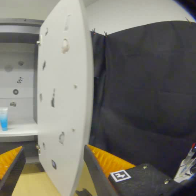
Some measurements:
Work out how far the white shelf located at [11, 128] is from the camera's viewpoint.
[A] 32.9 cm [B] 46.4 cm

[B] 46.4 cm

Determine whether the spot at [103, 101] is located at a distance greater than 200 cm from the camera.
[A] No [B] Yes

[A] No

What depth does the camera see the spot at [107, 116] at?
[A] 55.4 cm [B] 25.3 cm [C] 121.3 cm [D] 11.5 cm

[C] 121.3 cm

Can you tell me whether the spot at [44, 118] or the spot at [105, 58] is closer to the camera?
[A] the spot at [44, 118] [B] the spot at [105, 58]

[A] the spot at [44, 118]

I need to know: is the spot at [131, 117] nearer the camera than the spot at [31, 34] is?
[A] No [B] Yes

[A] No

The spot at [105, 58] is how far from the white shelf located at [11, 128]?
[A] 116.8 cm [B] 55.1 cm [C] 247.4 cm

[A] 116.8 cm

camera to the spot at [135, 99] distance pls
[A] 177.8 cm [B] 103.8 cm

[B] 103.8 cm

